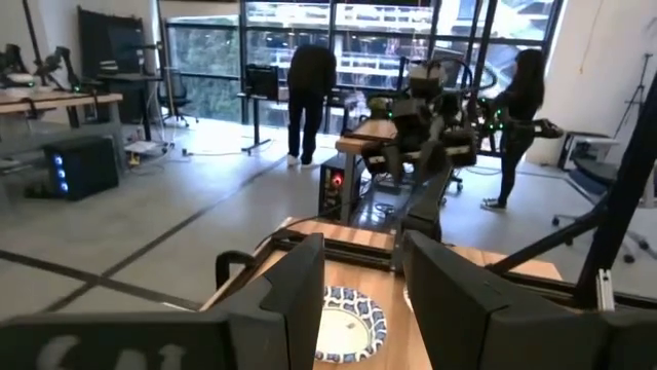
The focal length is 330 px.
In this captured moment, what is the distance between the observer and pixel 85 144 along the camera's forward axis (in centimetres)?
310.4

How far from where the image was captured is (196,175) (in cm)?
383.7

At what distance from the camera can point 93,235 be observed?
2.510 m

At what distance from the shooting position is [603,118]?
4103 millimetres

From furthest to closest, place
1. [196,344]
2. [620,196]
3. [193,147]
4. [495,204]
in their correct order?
1. [193,147]
2. [495,204]
3. [620,196]
4. [196,344]

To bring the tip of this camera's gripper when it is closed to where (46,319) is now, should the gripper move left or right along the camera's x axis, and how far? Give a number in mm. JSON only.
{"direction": "left", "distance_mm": 40}

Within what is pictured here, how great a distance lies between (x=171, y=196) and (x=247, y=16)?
3084 mm

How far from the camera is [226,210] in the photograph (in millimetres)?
3029

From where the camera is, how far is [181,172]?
12.746 ft

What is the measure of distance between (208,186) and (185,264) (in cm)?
144.6

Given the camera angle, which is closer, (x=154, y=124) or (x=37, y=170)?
(x=37, y=170)

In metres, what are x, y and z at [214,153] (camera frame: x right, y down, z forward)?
(-1.641, -0.484, 4.630)

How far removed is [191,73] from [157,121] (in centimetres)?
100.3

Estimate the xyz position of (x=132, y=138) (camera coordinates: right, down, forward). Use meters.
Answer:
(-2.781, -0.701, 4.618)

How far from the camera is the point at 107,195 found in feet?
10.498

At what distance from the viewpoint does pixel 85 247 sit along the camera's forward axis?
237.1 cm

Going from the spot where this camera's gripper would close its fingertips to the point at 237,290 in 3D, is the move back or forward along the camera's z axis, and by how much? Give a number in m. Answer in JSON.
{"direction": "forward", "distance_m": 0.600}

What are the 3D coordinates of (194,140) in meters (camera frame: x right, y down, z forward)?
(-2.093, -0.733, 5.058)

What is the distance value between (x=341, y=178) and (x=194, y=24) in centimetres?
398.0

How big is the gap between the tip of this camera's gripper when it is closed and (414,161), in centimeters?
46.9

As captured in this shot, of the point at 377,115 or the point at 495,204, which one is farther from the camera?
the point at 495,204

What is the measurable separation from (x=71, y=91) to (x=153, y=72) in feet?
4.974

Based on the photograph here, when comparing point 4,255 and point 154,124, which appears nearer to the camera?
point 4,255

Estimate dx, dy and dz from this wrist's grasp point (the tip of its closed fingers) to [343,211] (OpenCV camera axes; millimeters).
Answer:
(72, 141, 2243)

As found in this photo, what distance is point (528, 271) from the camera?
2.718ft

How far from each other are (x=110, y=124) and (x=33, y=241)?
168.5cm

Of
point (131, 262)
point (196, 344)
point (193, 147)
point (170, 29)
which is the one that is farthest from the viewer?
point (170, 29)
